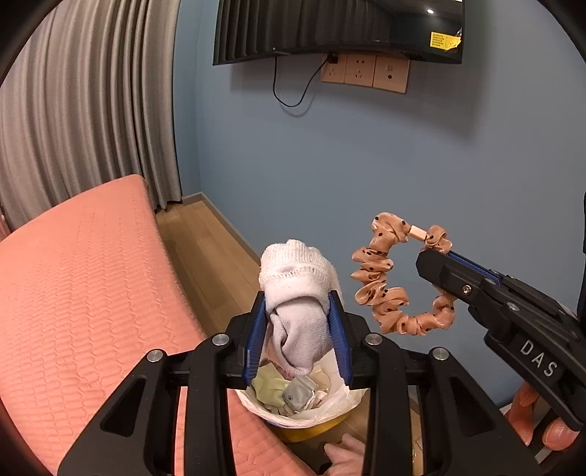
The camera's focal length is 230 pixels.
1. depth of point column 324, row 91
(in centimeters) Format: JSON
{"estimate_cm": 49.8}
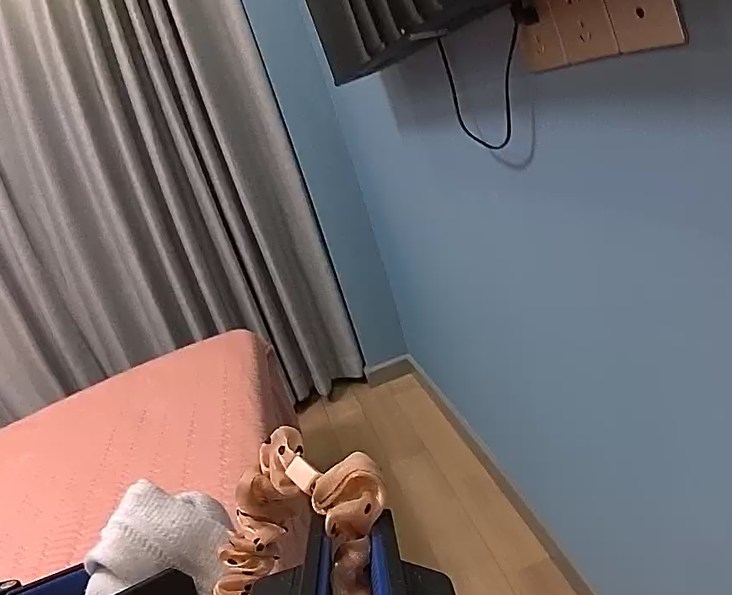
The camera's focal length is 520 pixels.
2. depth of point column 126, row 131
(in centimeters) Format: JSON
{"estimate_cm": 146.5}
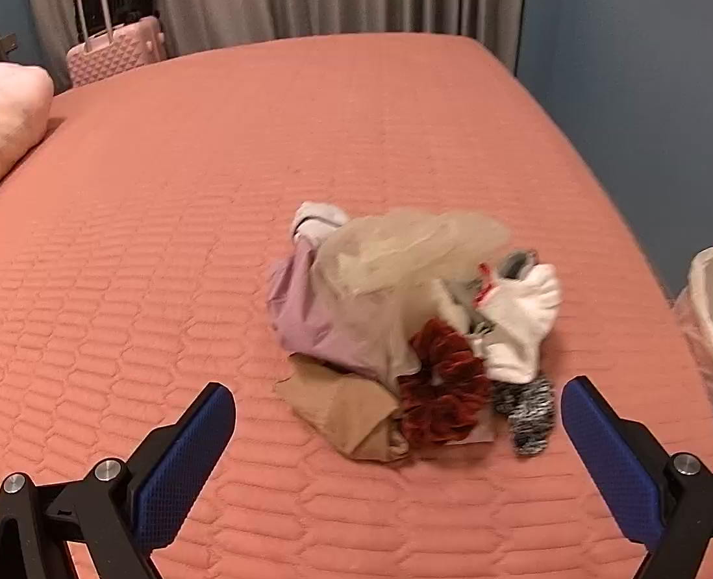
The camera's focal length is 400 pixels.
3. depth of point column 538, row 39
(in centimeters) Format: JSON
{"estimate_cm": 127.3}
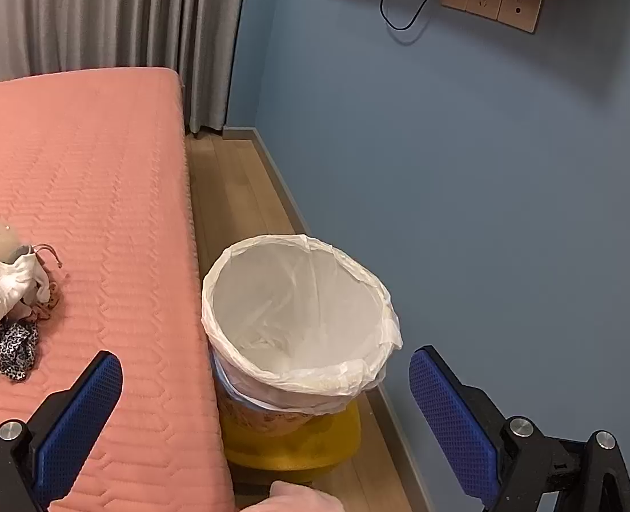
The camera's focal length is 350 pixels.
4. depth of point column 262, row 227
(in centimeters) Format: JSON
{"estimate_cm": 130.0}
